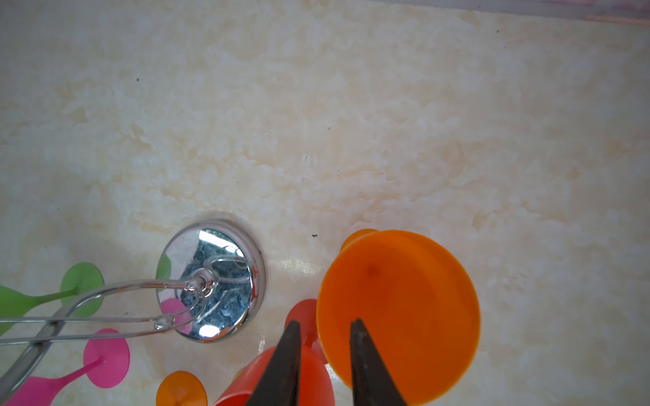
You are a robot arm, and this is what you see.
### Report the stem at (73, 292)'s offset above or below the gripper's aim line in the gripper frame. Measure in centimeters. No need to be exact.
Down 17cm.

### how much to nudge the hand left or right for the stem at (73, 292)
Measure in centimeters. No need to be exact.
Left 36cm.

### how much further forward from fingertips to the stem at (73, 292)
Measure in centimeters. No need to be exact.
18cm.

